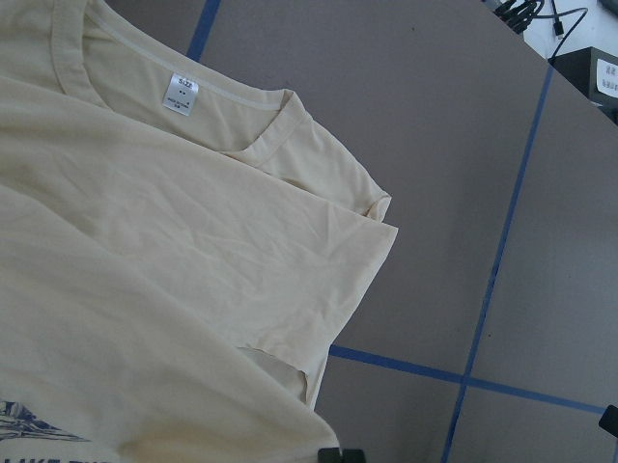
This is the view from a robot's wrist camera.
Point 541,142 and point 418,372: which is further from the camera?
Farther: point 541,142
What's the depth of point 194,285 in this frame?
It's about 340 mm away.
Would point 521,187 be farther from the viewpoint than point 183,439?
yes
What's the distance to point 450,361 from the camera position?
The depth is 498 mm.
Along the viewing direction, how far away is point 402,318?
Somewhere near 458 mm.
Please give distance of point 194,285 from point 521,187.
Close to 412 mm.
